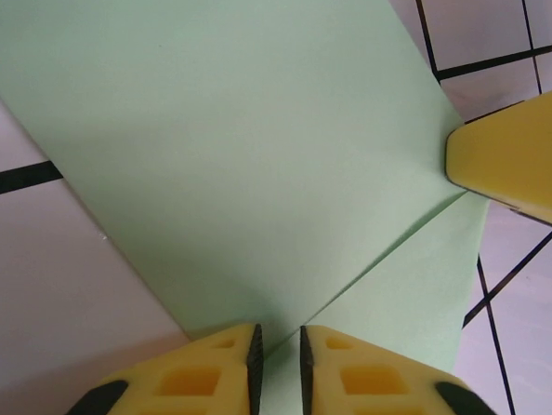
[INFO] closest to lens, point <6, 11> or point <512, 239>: Point <6, 11>.
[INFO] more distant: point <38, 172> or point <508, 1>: Point <508, 1>.
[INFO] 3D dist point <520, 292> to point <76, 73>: 20.9 centimetres.
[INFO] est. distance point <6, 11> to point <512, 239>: 20.9 centimetres.
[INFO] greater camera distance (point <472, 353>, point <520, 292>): Point <520, 292>.
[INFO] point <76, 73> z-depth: 7.7 centimetres.
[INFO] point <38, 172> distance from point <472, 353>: 17.1 centimetres.
